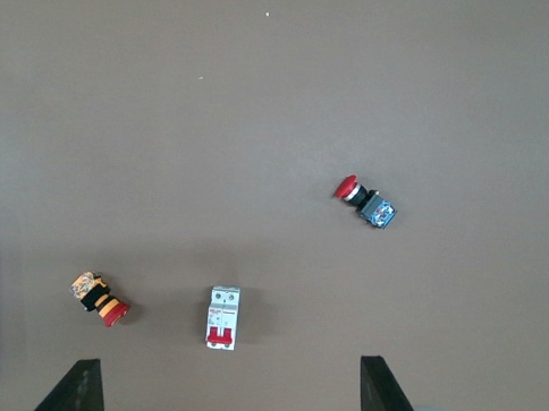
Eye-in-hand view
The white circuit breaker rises 67 millimeters from the tabletop.
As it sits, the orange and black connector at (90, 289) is 33 millimeters tall.
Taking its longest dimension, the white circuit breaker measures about 77 millimeters.
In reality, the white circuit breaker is 37 millimeters wide.
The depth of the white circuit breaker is 553 millimeters.
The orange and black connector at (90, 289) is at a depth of 588 millimeters.
